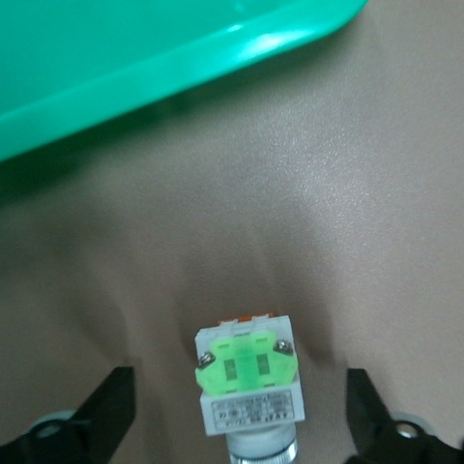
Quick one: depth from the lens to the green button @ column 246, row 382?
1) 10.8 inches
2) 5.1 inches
2
